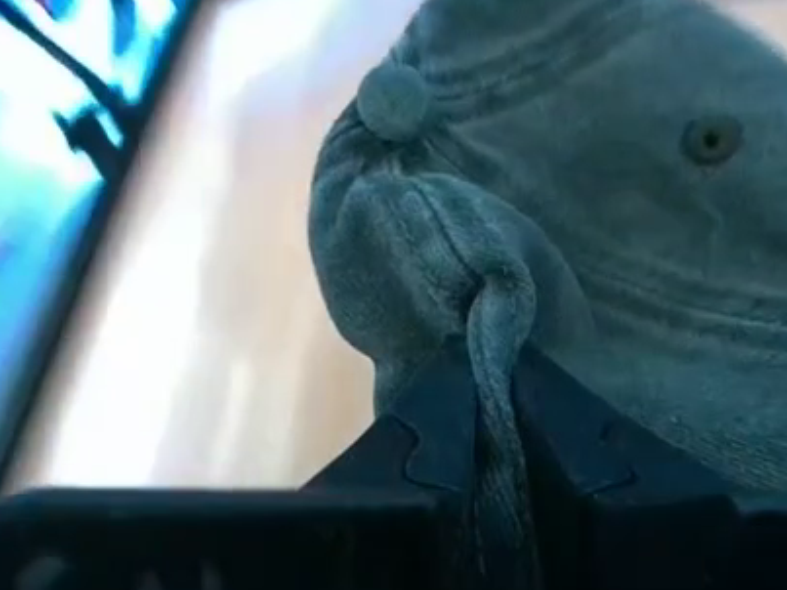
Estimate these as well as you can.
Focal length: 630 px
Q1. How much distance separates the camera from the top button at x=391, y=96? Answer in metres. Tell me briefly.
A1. The top button at x=391, y=96 appears at a camera distance of 0.126 m.

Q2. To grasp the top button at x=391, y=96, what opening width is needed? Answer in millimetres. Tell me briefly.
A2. The top button at x=391, y=96 measures 14 mm across.

